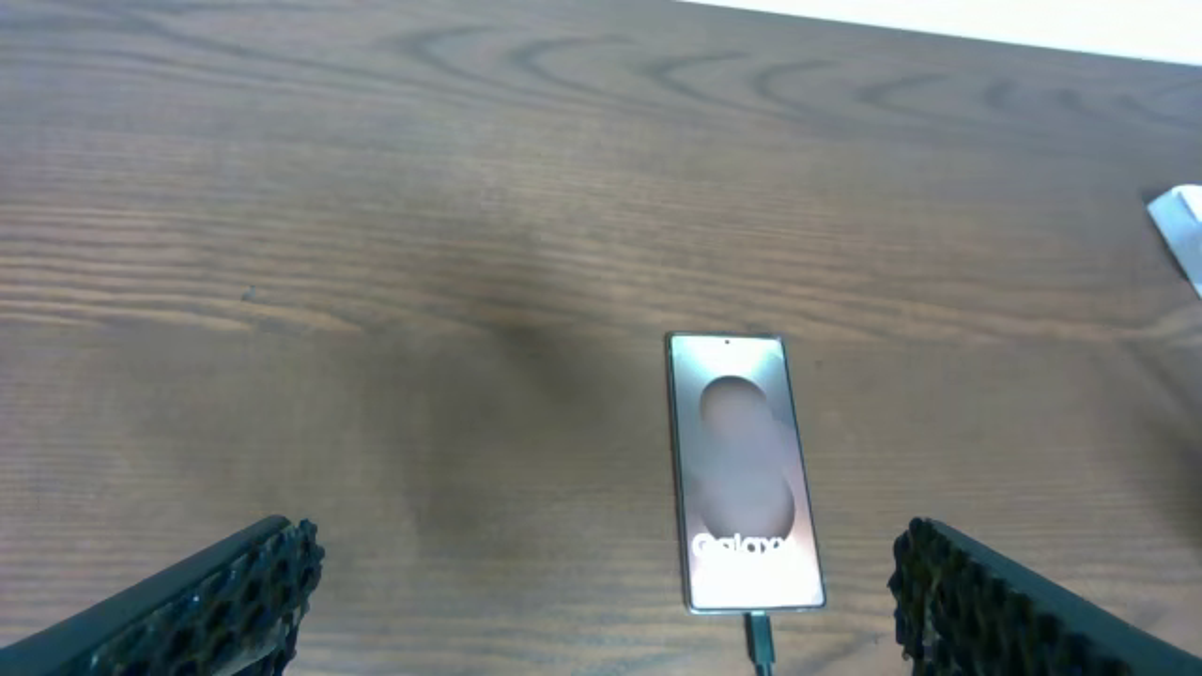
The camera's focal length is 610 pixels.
Would the phone @ 748,543 make it through a 10 centimetres-wide passage? Return a boolean.
true
how long is the phone @ 748,543 actually, not in the image
Use centimeters. No need to be exact. Say it as you would aloud.
sixteen centimetres
